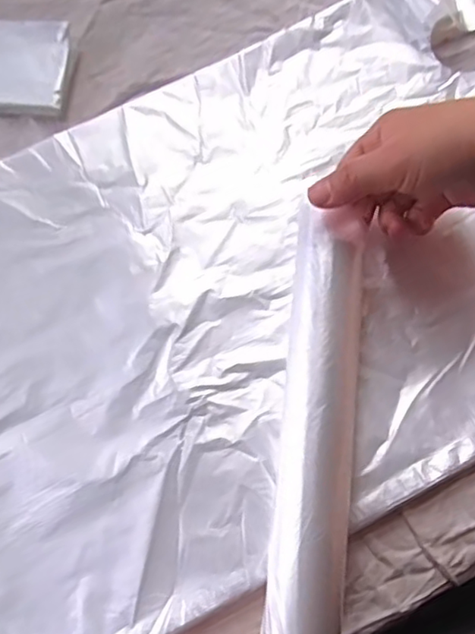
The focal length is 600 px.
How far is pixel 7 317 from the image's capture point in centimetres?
39.9

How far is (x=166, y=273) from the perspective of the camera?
388mm

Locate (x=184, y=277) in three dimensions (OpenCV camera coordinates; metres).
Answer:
(-0.030, -0.022, 0.386)

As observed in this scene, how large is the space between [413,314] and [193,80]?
0.22 metres

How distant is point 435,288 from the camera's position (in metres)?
0.37

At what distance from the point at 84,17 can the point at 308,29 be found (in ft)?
0.53

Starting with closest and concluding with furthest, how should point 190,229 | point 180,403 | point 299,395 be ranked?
1. point 299,395
2. point 180,403
3. point 190,229

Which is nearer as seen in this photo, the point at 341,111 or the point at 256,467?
the point at 256,467

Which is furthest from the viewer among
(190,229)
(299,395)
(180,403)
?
(190,229)

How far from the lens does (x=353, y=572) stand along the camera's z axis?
12.86 inches

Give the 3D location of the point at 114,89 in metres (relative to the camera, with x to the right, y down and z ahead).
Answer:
(-0.080, -0.153, 0.454)

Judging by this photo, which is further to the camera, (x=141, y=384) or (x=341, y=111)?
(x=341, y=111)

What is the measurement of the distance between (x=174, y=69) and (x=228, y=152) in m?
0.08

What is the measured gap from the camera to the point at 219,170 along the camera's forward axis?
412mm

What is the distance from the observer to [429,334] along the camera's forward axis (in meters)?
0.36

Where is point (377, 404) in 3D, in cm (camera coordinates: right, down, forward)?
(8.3, 5.2, 34.3)

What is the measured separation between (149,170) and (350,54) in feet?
0.52

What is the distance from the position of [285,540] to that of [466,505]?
0.371ft

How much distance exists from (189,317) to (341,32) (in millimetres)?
225

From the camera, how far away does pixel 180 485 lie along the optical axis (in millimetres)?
343

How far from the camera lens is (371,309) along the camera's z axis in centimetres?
36.9

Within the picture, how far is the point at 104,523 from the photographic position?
346 millimetres
